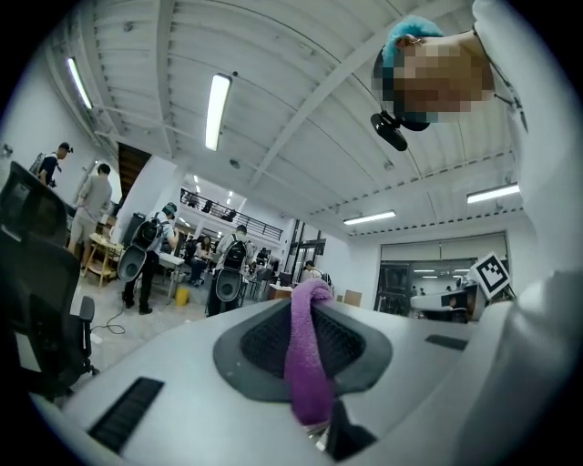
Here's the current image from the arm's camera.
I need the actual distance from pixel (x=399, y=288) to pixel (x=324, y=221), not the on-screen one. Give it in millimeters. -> 2995 millimeters
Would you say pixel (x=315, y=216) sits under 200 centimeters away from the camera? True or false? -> false
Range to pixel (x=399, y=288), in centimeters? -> 318.9 centimeters
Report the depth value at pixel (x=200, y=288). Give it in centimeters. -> 243.1 centimeters
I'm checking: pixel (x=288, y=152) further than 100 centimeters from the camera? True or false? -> true
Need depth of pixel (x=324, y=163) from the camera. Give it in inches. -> 80.2 inches
